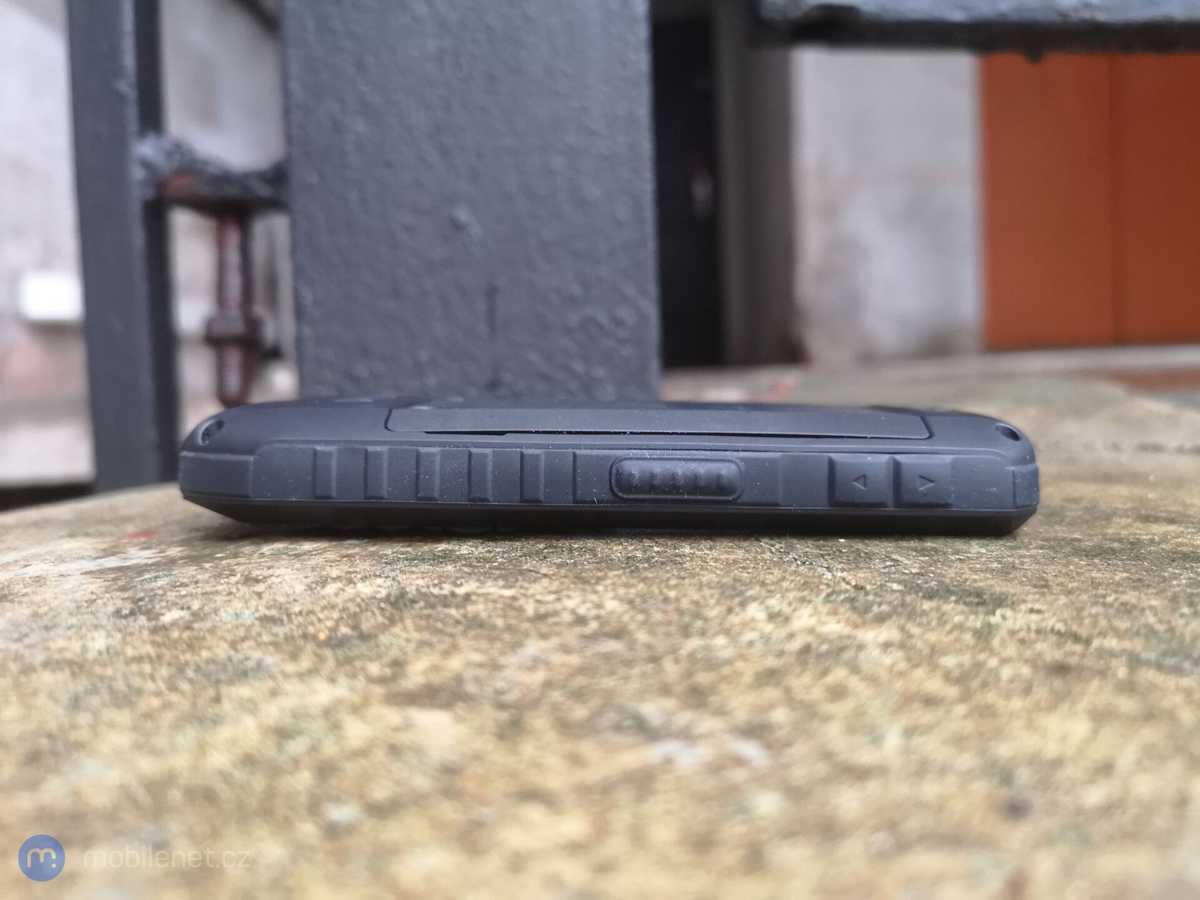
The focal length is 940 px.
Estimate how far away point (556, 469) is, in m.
0.164
